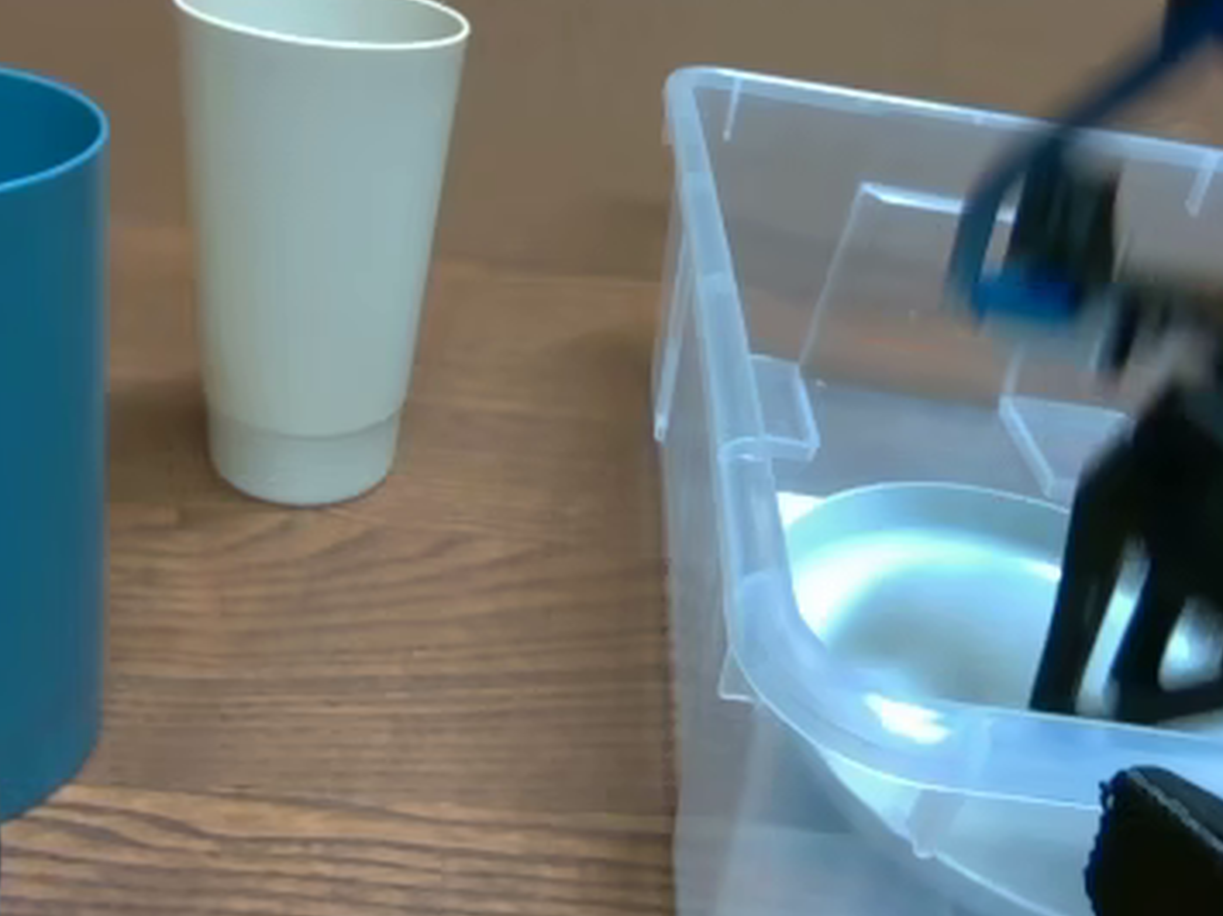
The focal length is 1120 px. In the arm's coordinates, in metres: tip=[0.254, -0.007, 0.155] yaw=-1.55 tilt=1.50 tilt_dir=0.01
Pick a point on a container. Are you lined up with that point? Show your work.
Container: pixel (831, 387)
Where the gripper would land if lowered vertically: below the picture
Gap right in the picture ≈ 0.154 m
Gap up in the picture ≈ 0.393 m
Picture right, in the arm's axes = (cos(yaw), sin(yaw)) = (cos(-1.55), sin(-1.55)) = (0.021, -1.000)
Picture up, in the arm's axes = (-sin(yaw), cos(yaw)) = (1.000, 0.021)
Move = gap right · picture right + gap up · picture up = 0.154 · (0.021, -1.000) + 0.393 · (1.000, 0.021) = (0.396, -0.146) m
Target = tip + move = (0.254, -0.007) + (0.396, -0.146) = (0.650, -0.153) m
Distance to move = √(0.396² + (-0.146)²) = 0.422 m
Lined up (within 0.02 m)? 0.422 ≥ 0.02, so no
